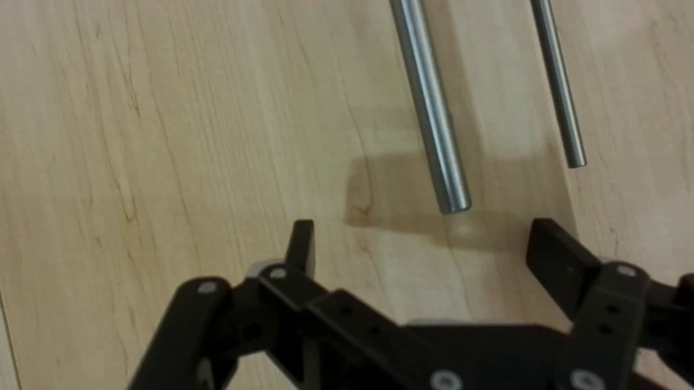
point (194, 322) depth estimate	9.3 cm.
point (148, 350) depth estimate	8.5 cm.
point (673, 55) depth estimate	29.5 cm.
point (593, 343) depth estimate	8.0 cm.
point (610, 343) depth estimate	8.0 cm.
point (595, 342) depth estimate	8.0 cm.
